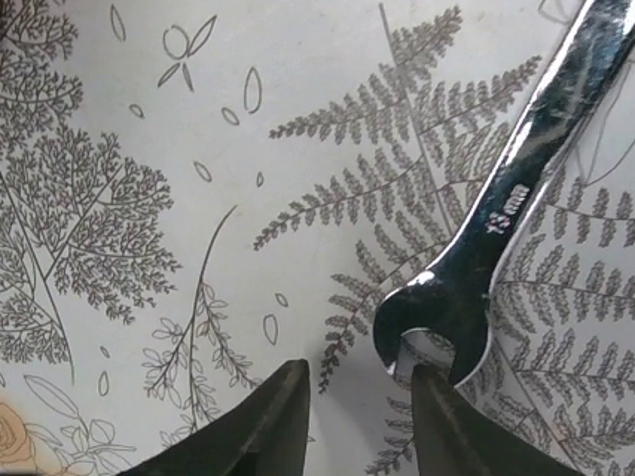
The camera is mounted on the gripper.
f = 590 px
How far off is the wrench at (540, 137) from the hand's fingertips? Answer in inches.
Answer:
roughly 2.8in
